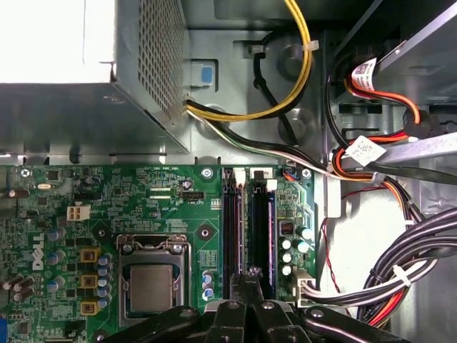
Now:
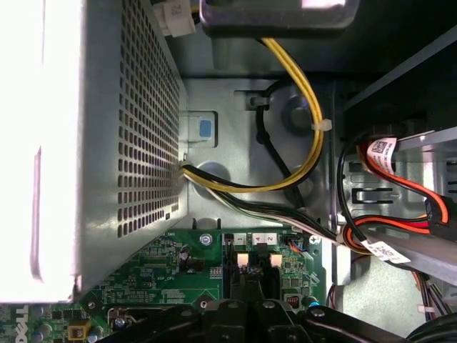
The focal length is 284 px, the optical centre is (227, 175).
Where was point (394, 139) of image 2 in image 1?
[374, 60]
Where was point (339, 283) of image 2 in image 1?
[330, 215]
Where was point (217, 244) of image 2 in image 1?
[217, 177]
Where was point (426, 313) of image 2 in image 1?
[406, 225]
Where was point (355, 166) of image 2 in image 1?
[344, 108]
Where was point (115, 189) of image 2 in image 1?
[136, 37]
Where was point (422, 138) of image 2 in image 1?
[397, 51]
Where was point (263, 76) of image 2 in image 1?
[260, 27]
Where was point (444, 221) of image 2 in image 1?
[417, 122]
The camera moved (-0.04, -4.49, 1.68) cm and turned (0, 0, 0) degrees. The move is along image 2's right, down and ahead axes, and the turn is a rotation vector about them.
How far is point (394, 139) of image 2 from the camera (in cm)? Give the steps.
Same point in image 1: (374, 60)
Lens distortion: small
With the camera's turn undone = (374, 60) rotated by (0, 0, 0) degrees = (374, 60)
Disparity in y = 60 - 139 = -79 px
Pixels from centre = 60 - 175 = -115 px
Depth = (focal length · move down - pixels from centre · move ahead) / disparity = (284 · (-4.49) - (-115) · 1.68) / (-79) = (-1275.16 - (-193.2)) / (-79) = -1081.96 / (-79) = 13.7 cm
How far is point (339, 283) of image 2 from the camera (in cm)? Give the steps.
Same point in image 1: (330, 215)
Lens distortion: small
With the camera's turn undone = (330, 215) rotated by (0, 0, 0) degrees = (330, 215)
Disparity in y = 215 - 283 = -68 px
Pixels from centre = 215 - 175 = 40 px
Depth = (focal length · move down - pixels from centre · move ahead) / disparity = (284 · (-4.49) - 40 · 1.68) / (-68) = (-1275.16 - 67.2) / (-68) = -1342.36 / (-68) = 19.7 cm
